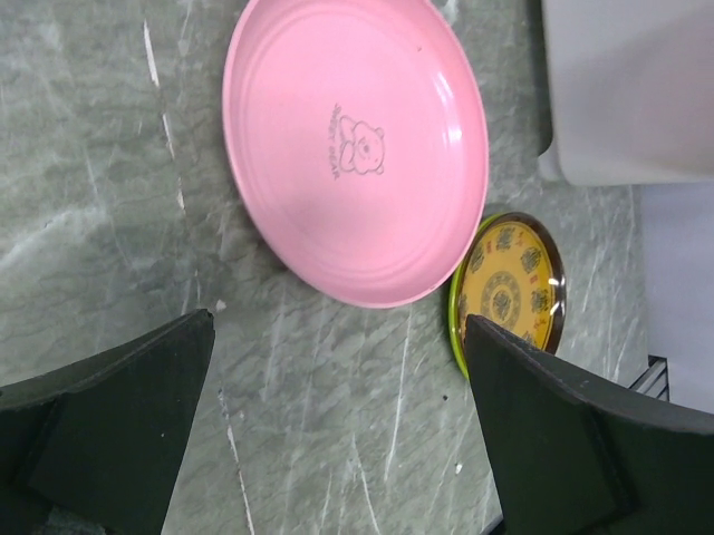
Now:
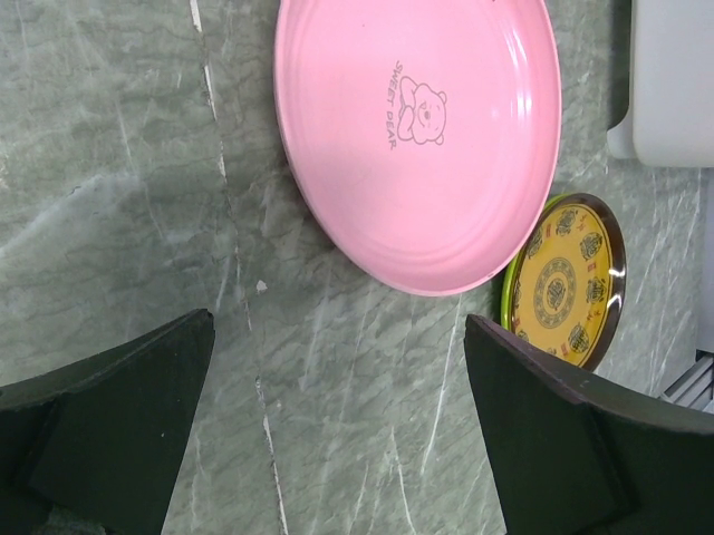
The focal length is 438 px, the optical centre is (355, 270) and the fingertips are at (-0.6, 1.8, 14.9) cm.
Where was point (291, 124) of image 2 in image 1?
[240, 159]
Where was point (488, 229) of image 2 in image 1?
[430, 246]
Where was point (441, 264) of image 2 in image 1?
[389, 280]
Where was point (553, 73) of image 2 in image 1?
[477, 107]
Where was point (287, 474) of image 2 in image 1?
[252, 482]
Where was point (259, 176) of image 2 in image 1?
[215, 207]
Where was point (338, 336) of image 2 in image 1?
[295, 349]
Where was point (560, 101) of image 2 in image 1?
[486, 131]
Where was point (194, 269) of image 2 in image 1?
[157, 291]
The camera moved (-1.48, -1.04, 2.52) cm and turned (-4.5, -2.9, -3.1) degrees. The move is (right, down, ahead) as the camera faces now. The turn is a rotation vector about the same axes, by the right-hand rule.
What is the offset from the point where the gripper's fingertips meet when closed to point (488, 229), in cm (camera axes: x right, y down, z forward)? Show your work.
Same point in image 1: (430, 246)
Lens distortion: small
Corrected for the turn = (430, 246) rotated by (4.5, 2.9, 3.1) degrees = (456, 216)
Shift in x = 456 - 488 = -32 px
Pixels from centre = 456 - 355 = 101 px
Depth = (focal length * move right - pixels from centre * move ahead) / shift = (438 * (-1.48) - 101 * 2.52) / (-32) = (-648.24 - 254.52) / (-32) = -902.76 / (-32) = 28.2 cm
Right of the camera = (x - centre x) * depth / focal length = (488 - 355) * 28.2 / 438 = 8.6 cm
Down from the camera = (y - centre y) * depth / focal length = (229 - 270) * 28.2 / 438 = -2.6 cm
From the fingertips = (right, down, depth) - fingertips = (8.6, -2.6, 28.2) - (-0.6, 1.8, 14.9) = (9.2, -4.4, 13.3) cm
Between the fingers? no
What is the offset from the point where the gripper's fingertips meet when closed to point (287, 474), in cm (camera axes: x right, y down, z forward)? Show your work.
Same point in image 1: (252, 482)
Lens distortion: small
Corrected for the turn = (252, 482) rotated by (4.5, 2.9, 3.1) degrees = (268, 434)
Shift in y = 434 - 474 = -40 px
Pixels from centre = 434 - 270 = 164 px
Depth = (focal length * move down - pixels from centre * move ahead) / shift = (438 * (-1.04) - 164 * 2.52) / (-40) = (-455.52 - 413.28) / (-40) = -868.8 / (-40) = 21.7 cm
Right of the camera = (x - centre x) * depth / focal length = (287 - 355) * 21.7 / 438 = -3.4 cm
Down from the camera = (y - centre y) * depth / focal length = (474 - 270) * 21.7 / 438 = 10.1 cm
From the fingertips = (right, down, depth) - fingertips = (-3.4, 10.1, 21.7) - (-0.6, 1.8, 14.9) = (-2.8, 8.3, 6.8) cm
Between the fingers? no
